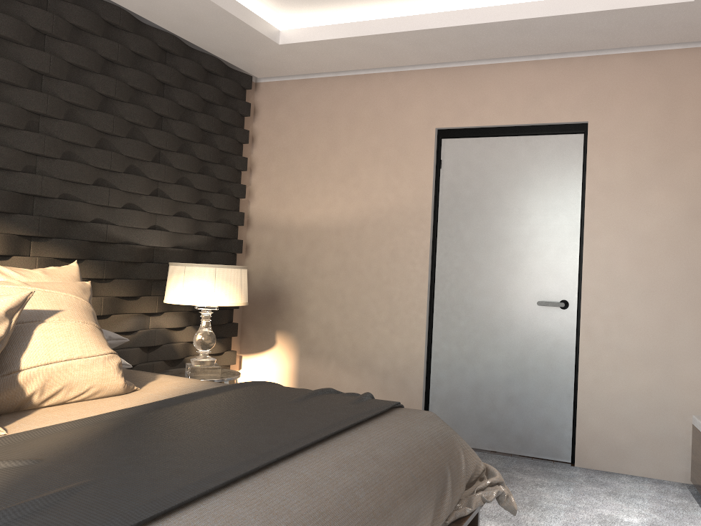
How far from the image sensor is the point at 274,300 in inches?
186

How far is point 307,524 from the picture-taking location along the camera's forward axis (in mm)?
1433

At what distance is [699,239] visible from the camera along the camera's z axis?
11.1ft

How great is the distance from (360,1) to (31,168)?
197cm

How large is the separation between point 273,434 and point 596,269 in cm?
252

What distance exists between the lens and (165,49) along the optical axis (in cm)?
397

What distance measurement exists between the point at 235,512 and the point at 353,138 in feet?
11.2

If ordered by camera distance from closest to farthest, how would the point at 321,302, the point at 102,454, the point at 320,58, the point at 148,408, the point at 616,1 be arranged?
the point at 102,454, the point at 148,408, the point at 616,1, the point at 320,58, the point at 321,302

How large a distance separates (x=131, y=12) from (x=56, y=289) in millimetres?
2146

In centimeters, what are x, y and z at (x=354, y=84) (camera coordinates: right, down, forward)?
(3, -126, 448)

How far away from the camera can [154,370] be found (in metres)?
3.96

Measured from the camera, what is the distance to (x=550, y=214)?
3844 mm

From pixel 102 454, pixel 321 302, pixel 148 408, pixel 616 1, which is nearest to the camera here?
pixel 102 454

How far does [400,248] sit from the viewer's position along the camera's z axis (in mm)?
4262

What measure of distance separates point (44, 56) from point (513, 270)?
9.21 ft

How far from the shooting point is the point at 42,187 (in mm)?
3259

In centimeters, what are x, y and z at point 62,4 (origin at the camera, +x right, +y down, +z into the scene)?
(-143, -130, 334)

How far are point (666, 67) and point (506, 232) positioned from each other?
1364 mm

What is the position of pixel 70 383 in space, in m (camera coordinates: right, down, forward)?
(-0.89, 0.39, 2.16)

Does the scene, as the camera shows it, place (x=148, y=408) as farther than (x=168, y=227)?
No

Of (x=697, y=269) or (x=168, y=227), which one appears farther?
(x=168, y=227)

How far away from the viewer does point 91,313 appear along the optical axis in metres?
2.39

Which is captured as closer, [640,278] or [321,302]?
[640,278]
